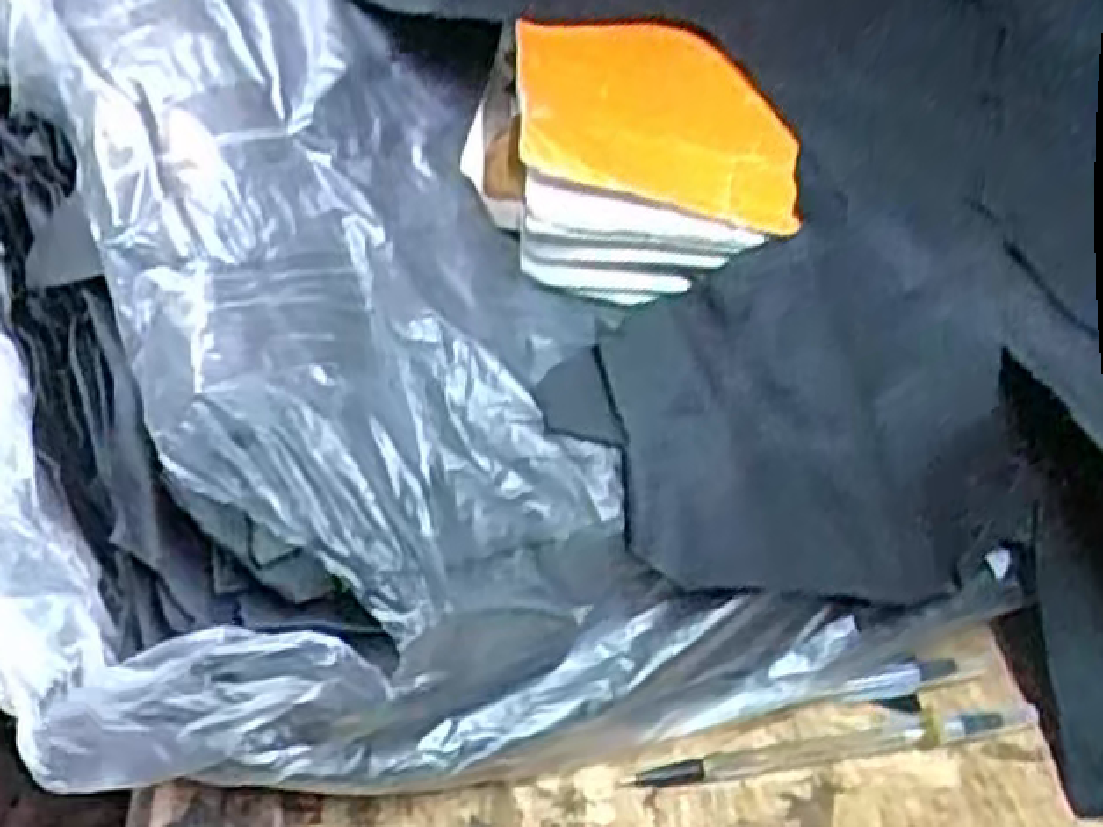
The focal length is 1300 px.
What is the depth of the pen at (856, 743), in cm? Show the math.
Opposite edges: (627, 780), (1034, 713)
Physical size across the line of sight ≈ 14.5 cm
Apparent size = √((1034 - 627)² + (780 - 713)²) = 412 px
Depth = focal length × physical size / apparent size = 1300 × 14.5 / 412 = 45.8 cm
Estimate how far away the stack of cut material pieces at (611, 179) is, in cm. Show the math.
Opposite edges: (460, 161), (799, 161)
Physical size across the line of sight ≈ 11.7 cm
Apparent size = 799 - 460 = 339 px
Depth = focal length × physical size / apparent size = 1300 × 11.7 / 339 = 44.9 cm
